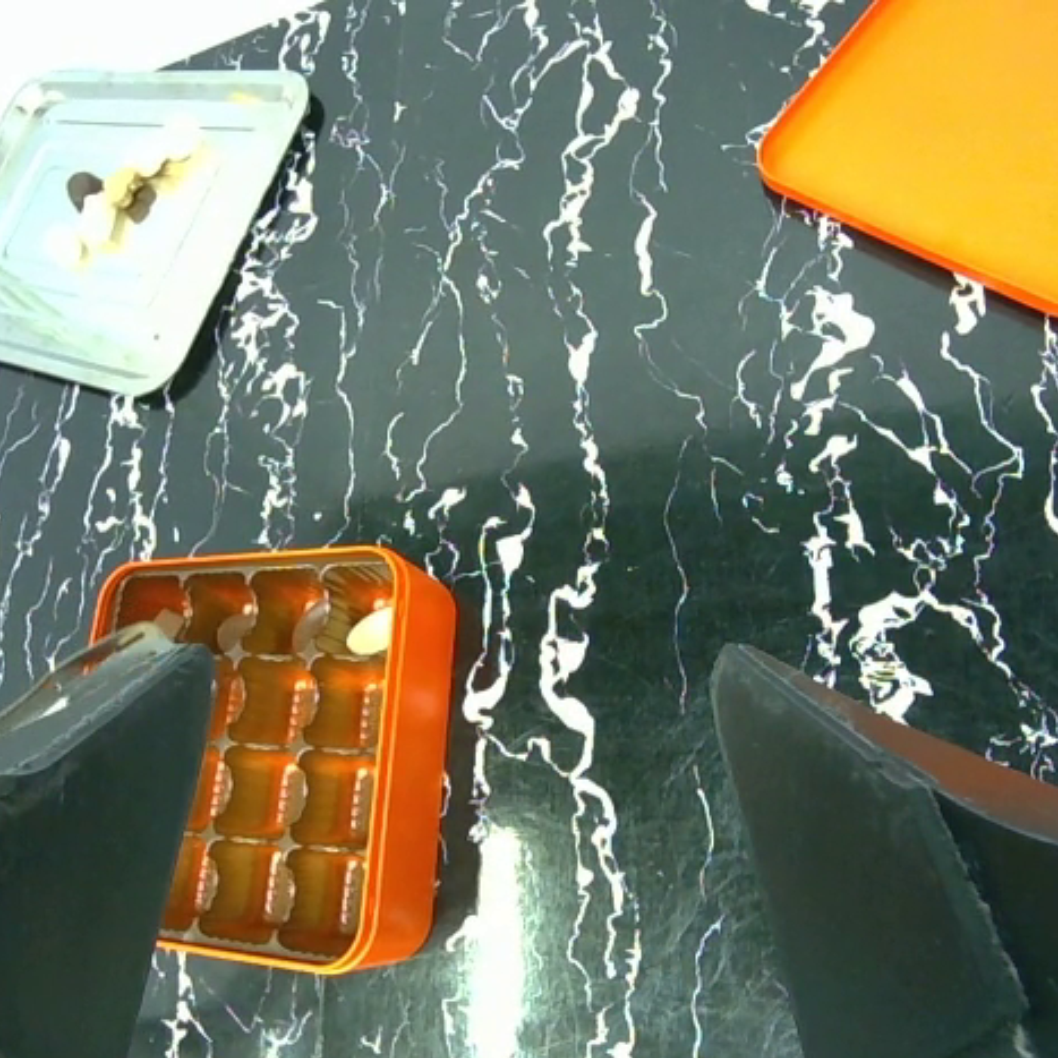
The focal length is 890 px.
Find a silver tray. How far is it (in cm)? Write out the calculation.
Position in the image: (109, 318)
Endpoints: (25, 366), (169, 73)
Apparent size = √((169 − 25)² + (366 − 73)²) = 326 px
Physical size ≈ 25.4 cm
Depth = focal length × physical size / apparent size = 890 × 25.4 / 326 = 69.3 cm
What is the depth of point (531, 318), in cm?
48.3
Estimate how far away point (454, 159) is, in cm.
54.4
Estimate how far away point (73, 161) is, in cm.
71.5
